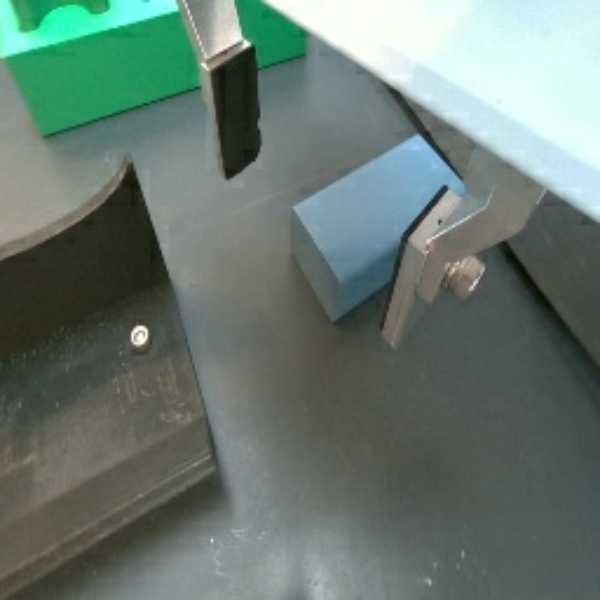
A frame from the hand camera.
[request] Do you think pixel (596,416) or pixel (401,326) is closer to the camera?
[a] pixel (596,416)
[b] pixel (401,326)
[reply] b
[request] Do you think pixel (69,87) or pixel (411,209) is closer to the camera?
[a] pixel (69,87)
[b] pixel (411,209)
[reply] b
[request] Do you think pixel (458,535) or pixel (352,97) is closer to the camera?
[a] pixel (352,97)
[b] pixel (458,535)
[reply] b
[request] how far away is pixel (193,235) from the camera in this shot
[a] 370 mm
[b] 244 mm
[c] 561 mm
[d] 850 mm
[reply] b
[request] Roughly how far is pixel (69,87) from pixel (458,535) in the actual scene?
[a] 835 mm
[b] 526 mm
[c] 332 mm
[d] 1324 mm
[reply] c
